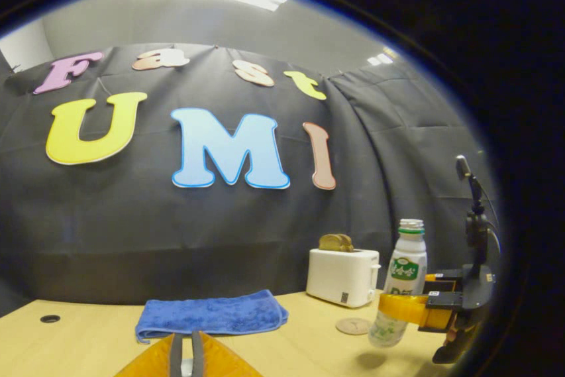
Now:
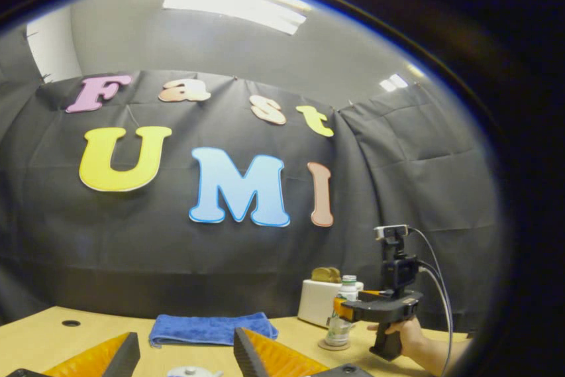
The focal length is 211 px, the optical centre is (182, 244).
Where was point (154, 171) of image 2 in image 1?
[129, 136]
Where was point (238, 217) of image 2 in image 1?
[230, 179]
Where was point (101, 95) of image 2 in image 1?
[70, 73]
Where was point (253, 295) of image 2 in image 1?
[253, 270]
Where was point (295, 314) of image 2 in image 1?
[303, 289]
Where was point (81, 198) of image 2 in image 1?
[49, 176]
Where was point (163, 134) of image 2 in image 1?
[137, 98]
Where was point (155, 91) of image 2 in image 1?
[128, 62]
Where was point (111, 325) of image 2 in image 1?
[95, 317]
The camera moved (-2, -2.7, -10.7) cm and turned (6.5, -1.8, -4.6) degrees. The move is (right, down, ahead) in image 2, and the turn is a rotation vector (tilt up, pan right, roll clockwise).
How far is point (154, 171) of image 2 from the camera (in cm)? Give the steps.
Match in image 1: (129, 136)
Lens distortion: too large to triangulate
Estimated depth ~ 73.9 cm
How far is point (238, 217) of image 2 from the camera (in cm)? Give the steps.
Match in image 1: (230, 179)
Lens distortion: too large to triangulate
Estimated depth ~ 73.9 cm
